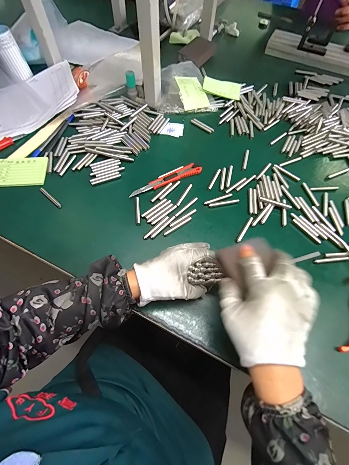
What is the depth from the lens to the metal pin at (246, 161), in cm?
48.1
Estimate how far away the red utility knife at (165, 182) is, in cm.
44.4
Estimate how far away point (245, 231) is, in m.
0.398
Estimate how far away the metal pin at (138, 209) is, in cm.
41.1
